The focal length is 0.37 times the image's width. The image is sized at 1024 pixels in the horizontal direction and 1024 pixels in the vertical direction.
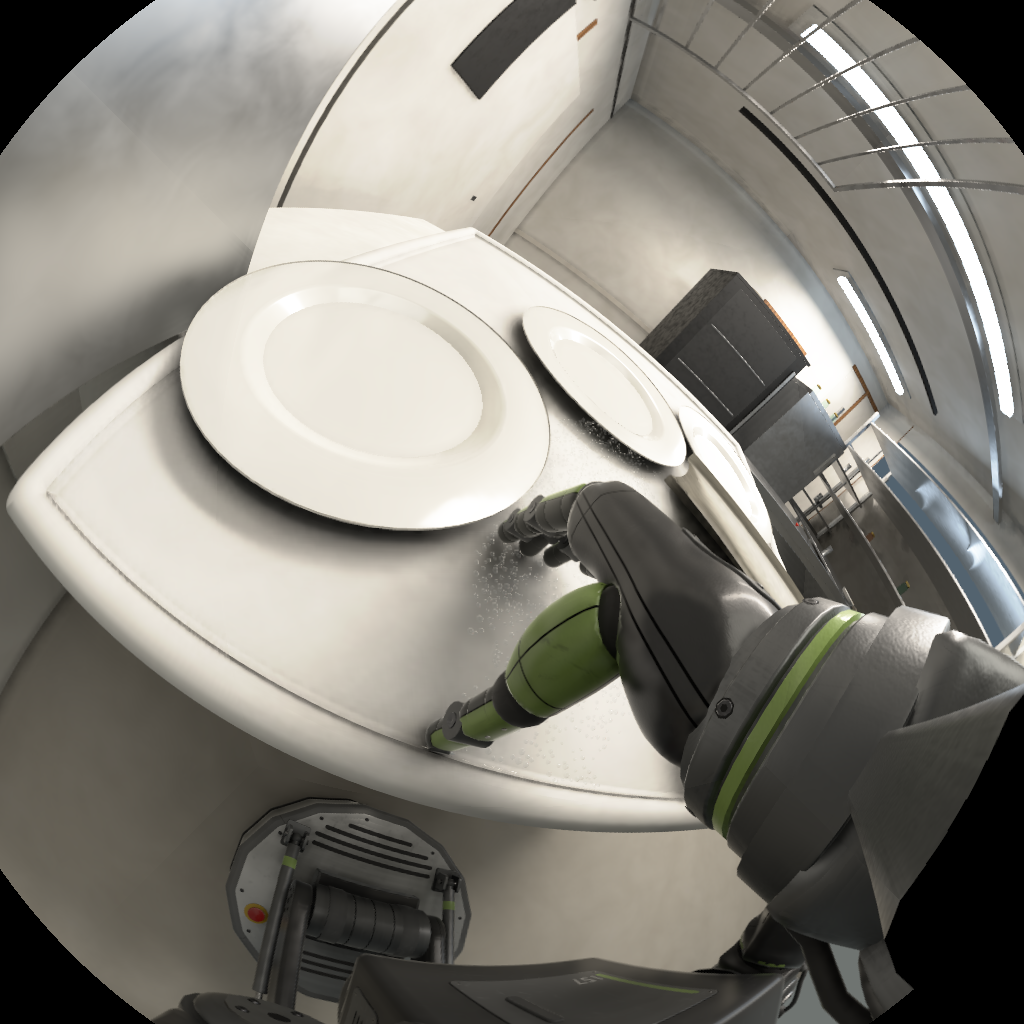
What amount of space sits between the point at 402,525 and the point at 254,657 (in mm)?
94

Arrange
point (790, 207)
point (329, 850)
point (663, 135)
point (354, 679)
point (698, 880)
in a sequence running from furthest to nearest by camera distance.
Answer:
point (663, 135)
point (790, 207)
point (698, 880)
point (329, 850)
point (354, 679)

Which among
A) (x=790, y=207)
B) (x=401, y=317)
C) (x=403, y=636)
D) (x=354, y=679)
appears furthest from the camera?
(x=790, y=207)

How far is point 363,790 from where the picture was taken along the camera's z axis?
2.467 feet

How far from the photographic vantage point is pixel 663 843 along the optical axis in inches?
42.20

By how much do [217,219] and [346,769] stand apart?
0.332 metres

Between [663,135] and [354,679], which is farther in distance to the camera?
[663,135]

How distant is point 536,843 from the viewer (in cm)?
87.8

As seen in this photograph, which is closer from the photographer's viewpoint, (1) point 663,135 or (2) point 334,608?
(2) point 334,608

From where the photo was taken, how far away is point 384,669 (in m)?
0.153

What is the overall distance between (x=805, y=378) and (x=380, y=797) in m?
5.219

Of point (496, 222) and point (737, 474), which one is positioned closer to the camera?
point (737, 474)

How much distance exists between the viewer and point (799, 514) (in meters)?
3.190

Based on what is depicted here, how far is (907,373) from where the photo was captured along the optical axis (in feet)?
7.031

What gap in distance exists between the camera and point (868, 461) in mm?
2785

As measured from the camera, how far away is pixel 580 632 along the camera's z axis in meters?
0.093

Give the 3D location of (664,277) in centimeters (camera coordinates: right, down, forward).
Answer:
(156.9, -241.3, 313.1)

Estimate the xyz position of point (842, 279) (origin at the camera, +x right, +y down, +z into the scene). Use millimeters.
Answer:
(3125, -2198, 2072)

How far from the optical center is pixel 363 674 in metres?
0.146

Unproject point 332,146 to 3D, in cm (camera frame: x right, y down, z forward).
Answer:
(-44.7, -90.9, 53.9)

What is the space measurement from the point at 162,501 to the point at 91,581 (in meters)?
0.054

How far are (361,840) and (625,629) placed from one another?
82.0 cm

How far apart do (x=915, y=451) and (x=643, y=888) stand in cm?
504.4
